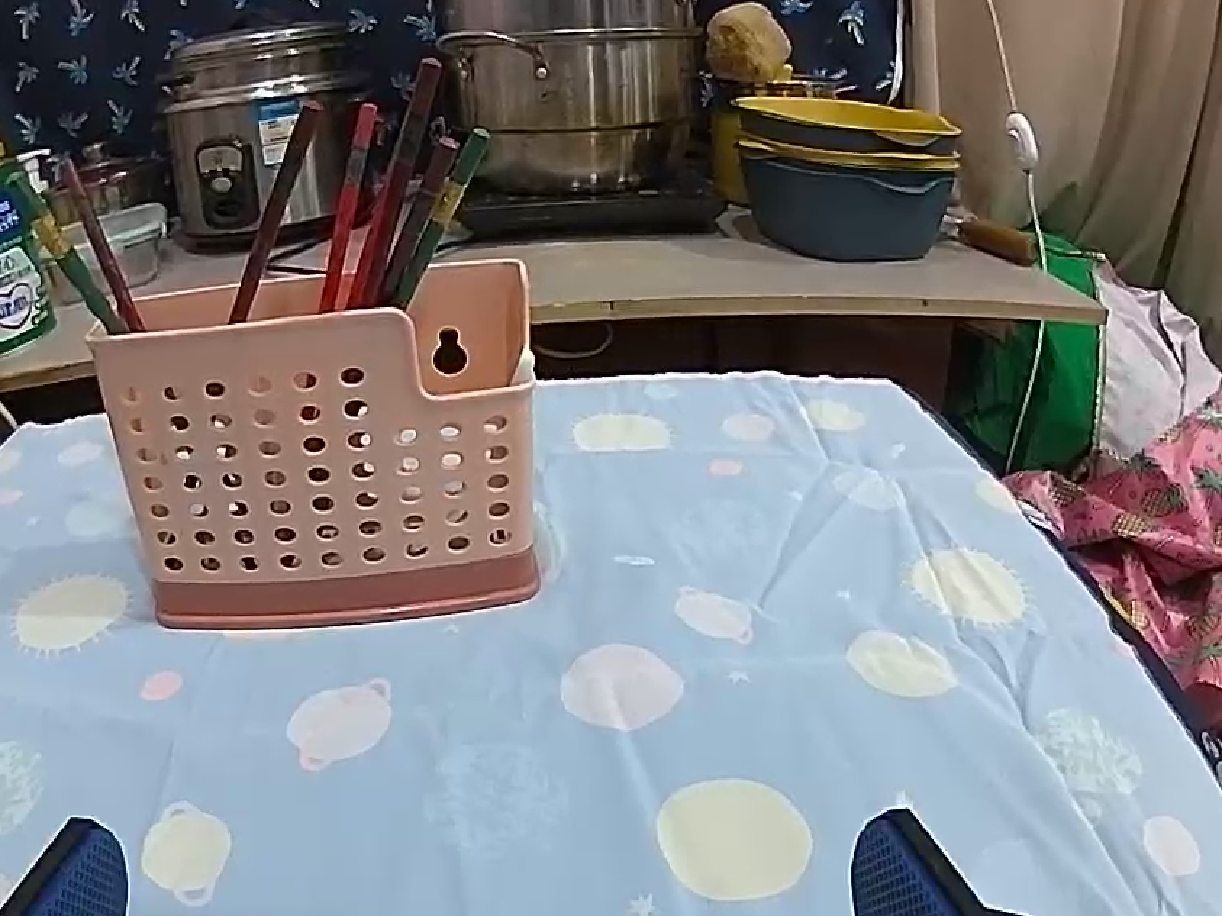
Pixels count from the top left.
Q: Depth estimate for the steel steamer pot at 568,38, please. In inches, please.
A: 29.6 inches
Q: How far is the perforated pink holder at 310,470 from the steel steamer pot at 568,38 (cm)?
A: 62.8 centimetres
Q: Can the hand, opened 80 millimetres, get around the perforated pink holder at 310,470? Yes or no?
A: no
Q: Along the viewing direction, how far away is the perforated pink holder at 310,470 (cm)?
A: 36.7 centimetres
